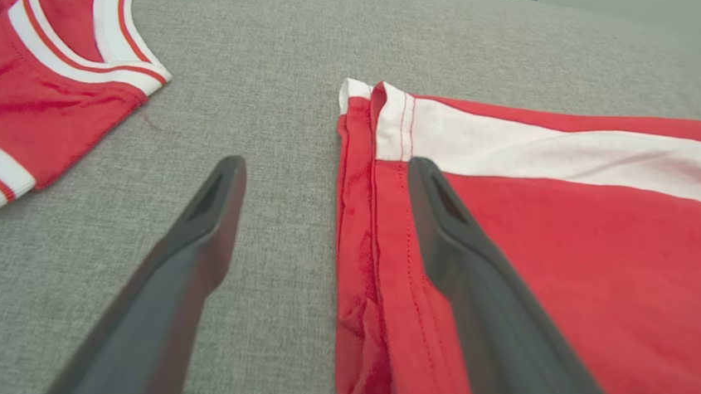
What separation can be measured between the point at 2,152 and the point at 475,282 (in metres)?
0.178

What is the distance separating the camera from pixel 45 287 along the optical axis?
134 millimetres

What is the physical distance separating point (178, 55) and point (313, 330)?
0.168 m

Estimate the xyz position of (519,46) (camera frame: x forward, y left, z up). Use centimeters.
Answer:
(28.9, -12.2, 10.8)

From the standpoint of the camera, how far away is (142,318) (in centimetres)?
6.5

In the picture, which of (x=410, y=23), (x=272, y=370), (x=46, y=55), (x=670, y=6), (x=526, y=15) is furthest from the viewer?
(x=670, y=6)

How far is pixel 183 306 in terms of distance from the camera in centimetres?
7.1

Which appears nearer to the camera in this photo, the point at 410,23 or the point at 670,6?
the point at 410,23

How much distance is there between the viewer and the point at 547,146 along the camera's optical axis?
0.653ft

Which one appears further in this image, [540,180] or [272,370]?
[540,180]

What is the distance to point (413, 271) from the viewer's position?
0.154 meters

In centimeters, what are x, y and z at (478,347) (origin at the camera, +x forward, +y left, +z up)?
(7.3, -2.1, -2.5)

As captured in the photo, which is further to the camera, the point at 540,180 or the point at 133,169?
the point at 540,180

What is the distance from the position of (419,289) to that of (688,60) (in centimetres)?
35.1

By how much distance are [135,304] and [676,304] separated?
192 mm

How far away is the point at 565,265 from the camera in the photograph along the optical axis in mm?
172

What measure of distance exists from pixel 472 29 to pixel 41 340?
0.308 meters

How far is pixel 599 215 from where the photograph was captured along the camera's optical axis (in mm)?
187

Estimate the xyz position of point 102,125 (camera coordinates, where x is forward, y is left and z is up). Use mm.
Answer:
(170, 112, 32)

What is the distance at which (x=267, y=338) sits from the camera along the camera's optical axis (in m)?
0.142

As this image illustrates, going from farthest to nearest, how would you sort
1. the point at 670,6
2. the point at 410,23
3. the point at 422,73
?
the point at 670,6 → the point at 410,23 → the point at 422,73

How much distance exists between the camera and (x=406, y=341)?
138mm

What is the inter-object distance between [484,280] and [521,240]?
0.361ft
